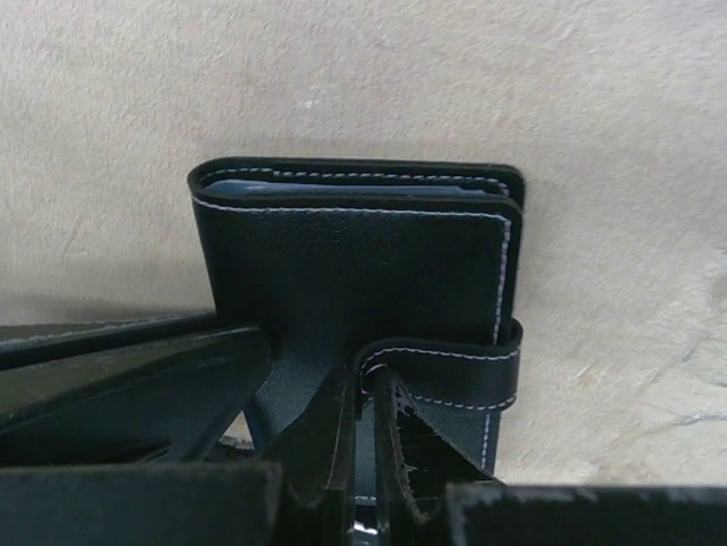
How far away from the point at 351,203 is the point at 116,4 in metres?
0.063

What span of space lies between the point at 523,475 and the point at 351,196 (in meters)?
0.113

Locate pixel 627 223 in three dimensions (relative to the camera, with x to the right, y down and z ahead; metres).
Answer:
(0.059, -0.011, 0.128)

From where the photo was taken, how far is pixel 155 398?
5.26 inches

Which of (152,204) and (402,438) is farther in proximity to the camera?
(152,204)

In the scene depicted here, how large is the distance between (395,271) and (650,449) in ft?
0.321

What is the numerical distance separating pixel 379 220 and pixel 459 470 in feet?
0.209

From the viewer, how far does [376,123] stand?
4.92 inches

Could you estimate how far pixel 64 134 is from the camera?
0.458 ft

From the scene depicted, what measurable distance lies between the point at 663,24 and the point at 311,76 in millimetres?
68

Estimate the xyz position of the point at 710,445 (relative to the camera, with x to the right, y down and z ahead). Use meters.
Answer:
(0.101, 0.050, 0.163)

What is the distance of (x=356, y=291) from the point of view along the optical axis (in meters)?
0.145

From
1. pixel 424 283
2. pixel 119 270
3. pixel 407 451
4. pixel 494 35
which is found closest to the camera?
pixel 407 451

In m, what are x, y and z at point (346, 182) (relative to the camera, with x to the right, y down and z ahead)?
(-0.004, -0.021, 0.134)

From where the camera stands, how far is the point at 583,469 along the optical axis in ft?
0.585

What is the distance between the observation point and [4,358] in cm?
13.3

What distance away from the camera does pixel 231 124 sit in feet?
0.430

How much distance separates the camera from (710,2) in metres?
0.102

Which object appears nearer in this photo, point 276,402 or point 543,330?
point 543,330

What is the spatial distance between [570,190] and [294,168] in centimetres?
6.2

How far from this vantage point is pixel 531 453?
0.178m

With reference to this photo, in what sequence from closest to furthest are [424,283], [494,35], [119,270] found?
1. [494,35]
2. [424,283]
3. [119,270]

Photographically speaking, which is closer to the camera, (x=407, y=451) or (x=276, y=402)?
(x=407, y=451)
